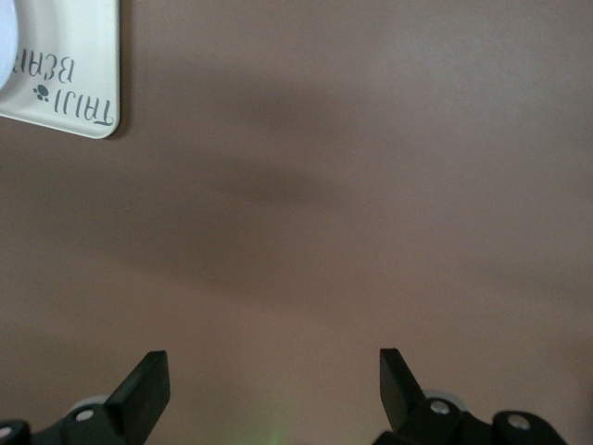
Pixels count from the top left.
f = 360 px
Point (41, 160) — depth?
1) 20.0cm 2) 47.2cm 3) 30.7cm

2) 47.2cm

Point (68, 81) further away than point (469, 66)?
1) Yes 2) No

1) Yes

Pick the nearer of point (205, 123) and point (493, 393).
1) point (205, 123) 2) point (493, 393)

1) point (205, 123)

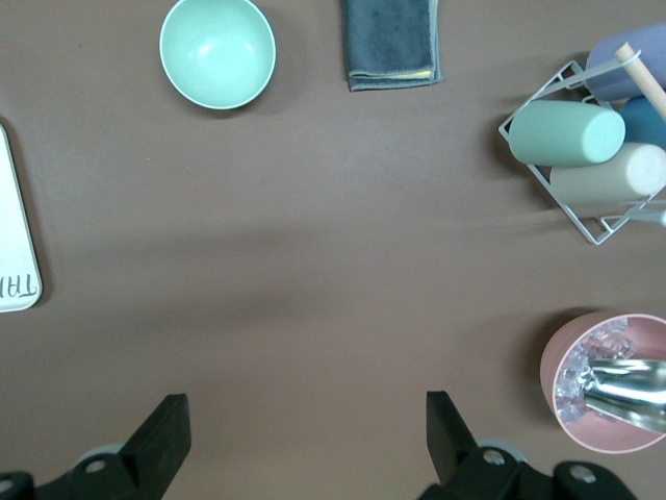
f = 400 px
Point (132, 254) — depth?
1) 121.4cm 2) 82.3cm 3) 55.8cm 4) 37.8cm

3) 55.8cm

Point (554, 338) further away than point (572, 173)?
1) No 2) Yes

2) Yes

